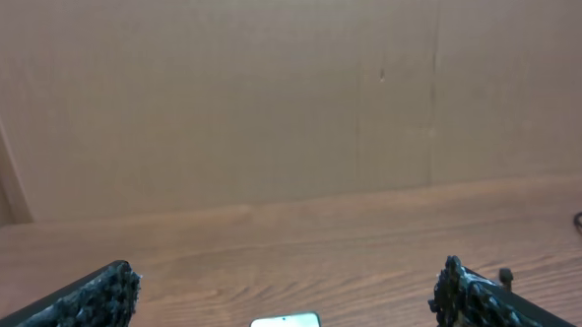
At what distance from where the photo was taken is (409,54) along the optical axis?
58.5 cm

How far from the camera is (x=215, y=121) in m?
0.604

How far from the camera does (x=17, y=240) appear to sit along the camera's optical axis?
22.86 inches

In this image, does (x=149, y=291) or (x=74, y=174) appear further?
(x=74, y=174)

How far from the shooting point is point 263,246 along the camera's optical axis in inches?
19.60

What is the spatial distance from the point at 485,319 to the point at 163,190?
63.8cm

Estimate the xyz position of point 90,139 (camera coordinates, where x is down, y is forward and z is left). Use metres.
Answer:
(-0.046, 0.603, 0.380)

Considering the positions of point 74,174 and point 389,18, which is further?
point 74,174

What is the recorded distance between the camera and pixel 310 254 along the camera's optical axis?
46.8 cm

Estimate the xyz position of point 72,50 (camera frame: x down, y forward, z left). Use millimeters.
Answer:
(-196, 554, 380)

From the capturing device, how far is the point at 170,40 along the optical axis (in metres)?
0.558

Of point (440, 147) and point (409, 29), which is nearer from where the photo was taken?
point (409, 29)

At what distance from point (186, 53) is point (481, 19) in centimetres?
53.1

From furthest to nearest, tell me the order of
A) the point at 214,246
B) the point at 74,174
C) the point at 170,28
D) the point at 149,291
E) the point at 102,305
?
the point at 74,174
the point at 170,28
the point at 214,246
the point at 149,291
the point at 102,305

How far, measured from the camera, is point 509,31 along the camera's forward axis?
0.579 m

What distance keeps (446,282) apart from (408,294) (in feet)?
1.033

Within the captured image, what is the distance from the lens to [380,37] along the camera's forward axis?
1.885 ft

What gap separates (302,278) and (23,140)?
1.914 feet

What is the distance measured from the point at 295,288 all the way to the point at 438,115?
43.5 centimetres

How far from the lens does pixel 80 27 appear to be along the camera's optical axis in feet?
1.782

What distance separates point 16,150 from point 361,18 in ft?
2.256

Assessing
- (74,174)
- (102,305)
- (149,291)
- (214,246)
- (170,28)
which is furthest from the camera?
(74,174)

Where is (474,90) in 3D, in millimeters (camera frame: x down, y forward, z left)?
(-141, 609, -351)
